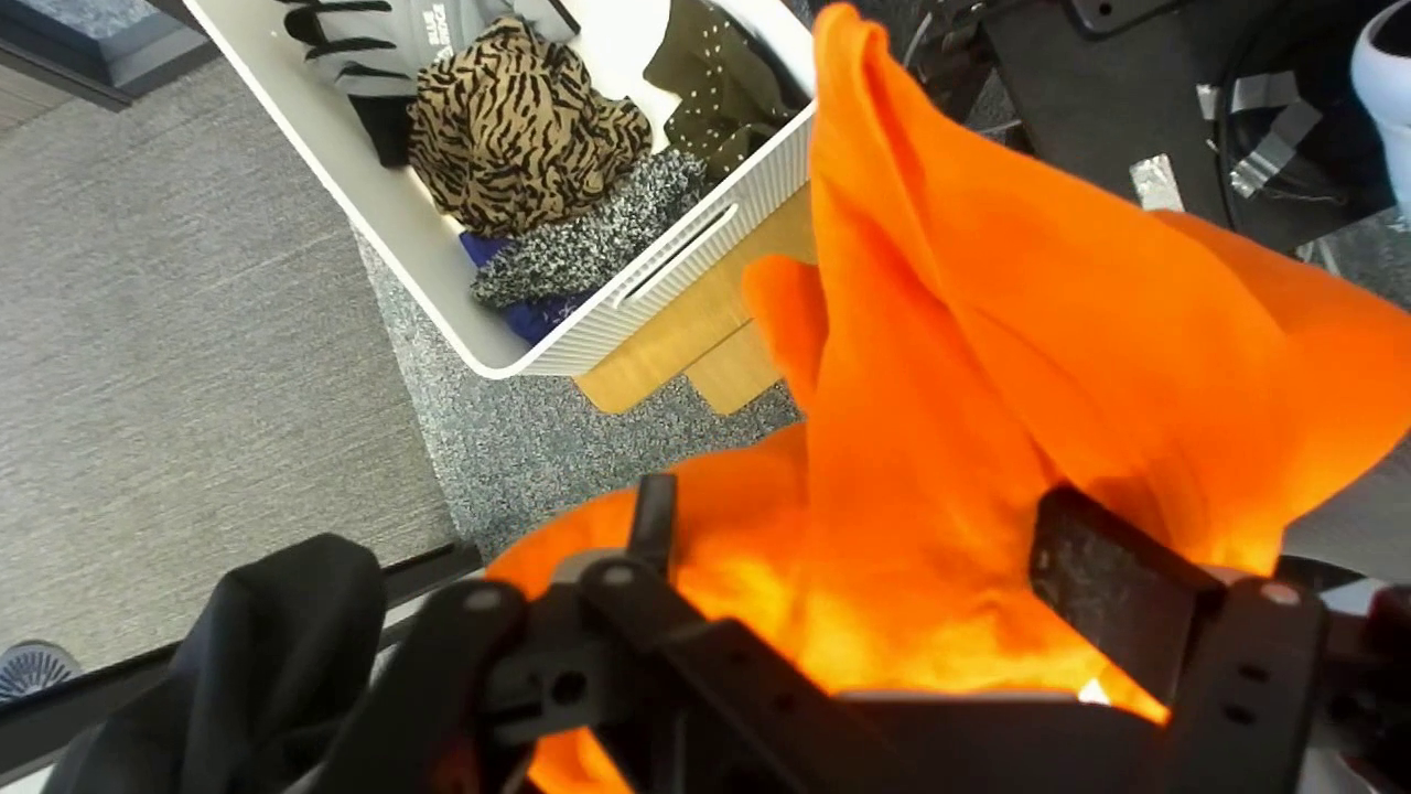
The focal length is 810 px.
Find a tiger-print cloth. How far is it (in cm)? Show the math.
Location: (526, 145)
Edges: (439, 208), (581, 62)
Span in the image = sqrt((581 - 439)^2 + (208 - 62)^2) = 204 px
Real span: about 16.9 cm
Depth = focal length * real span / span in the image = 810 * 16.9 / 204 = 67.1 cm
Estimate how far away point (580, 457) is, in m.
1.37
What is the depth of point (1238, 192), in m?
0.45
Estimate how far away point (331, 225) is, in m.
1.45
